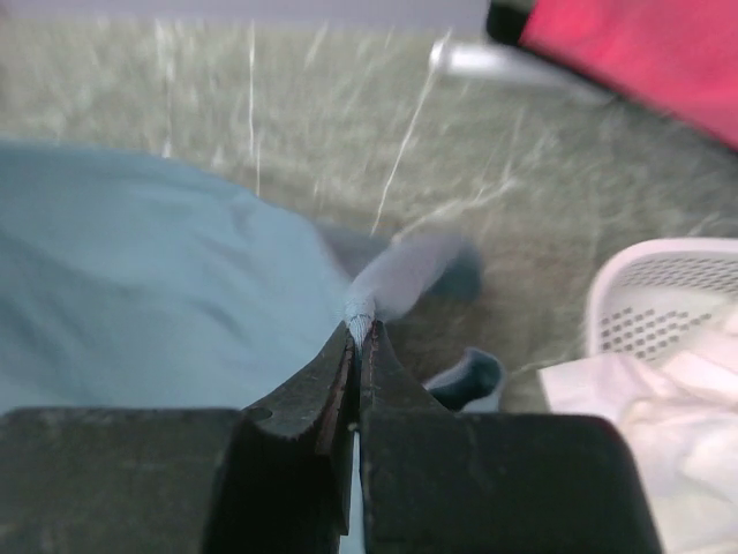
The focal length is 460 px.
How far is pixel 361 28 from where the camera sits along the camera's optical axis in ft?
1.786

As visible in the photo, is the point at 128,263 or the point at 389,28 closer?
the point at 128,263

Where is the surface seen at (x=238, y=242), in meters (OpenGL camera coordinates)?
(-0.126, 0.029, -0.406)

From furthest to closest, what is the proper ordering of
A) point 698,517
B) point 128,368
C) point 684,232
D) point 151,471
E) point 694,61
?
point 684,232
point 128,368
point 698,517
point 694,61
point 151,471

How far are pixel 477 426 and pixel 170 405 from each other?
0.426 meters

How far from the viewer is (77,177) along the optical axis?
42.9cm

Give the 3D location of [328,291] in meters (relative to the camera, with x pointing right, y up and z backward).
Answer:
(-0.043, -0.014, -0.388)

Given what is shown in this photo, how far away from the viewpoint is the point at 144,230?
1.378 ft

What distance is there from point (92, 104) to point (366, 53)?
33.1cm

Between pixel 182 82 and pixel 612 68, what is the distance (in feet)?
1.514

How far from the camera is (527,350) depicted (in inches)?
17.34

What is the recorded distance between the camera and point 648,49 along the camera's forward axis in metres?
0.307

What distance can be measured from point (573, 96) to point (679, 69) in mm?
215

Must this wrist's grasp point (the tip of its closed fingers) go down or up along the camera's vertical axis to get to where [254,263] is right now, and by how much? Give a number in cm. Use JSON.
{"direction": "up", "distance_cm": 2.9}

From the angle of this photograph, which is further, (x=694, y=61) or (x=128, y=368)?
(x=128, y=368)

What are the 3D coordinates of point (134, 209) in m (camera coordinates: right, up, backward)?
(-0.229, 0.062, -0.423)

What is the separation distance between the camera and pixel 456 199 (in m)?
0.484

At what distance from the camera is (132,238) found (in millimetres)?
420

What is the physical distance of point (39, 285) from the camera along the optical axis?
41.7 cm

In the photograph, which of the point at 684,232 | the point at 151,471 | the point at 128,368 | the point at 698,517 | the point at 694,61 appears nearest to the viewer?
the point at 151,471

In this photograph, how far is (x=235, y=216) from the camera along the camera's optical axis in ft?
1.346

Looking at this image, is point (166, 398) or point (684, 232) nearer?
point (166, 398)

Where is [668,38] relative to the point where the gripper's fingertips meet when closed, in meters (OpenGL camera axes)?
(0.195, 0.173, -0.145)

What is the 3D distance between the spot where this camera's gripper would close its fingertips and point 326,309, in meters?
0.241

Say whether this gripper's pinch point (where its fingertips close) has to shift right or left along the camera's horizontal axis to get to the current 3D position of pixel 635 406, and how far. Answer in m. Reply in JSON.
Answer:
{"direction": "right", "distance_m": 0.207}

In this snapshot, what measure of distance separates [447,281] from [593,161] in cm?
20.9

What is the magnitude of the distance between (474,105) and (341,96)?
152 millimetres
